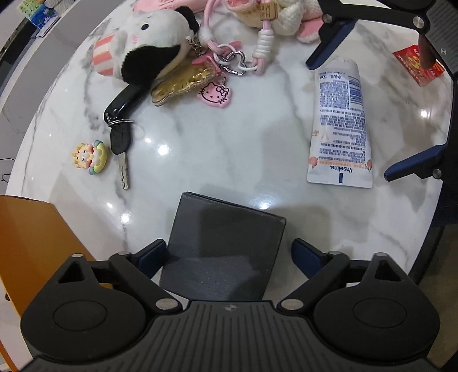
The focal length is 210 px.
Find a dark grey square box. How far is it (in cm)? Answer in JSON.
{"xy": [223, 249], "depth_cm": 13.3}
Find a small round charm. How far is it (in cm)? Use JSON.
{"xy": [90, 157], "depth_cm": 18.0}
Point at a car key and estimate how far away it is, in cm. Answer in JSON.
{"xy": [120, 140], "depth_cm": 18.8}
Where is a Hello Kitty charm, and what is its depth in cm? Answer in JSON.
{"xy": [216, 93], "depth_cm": 17.8}
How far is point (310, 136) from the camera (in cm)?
16.4
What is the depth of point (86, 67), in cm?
23.2
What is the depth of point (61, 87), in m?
0.24
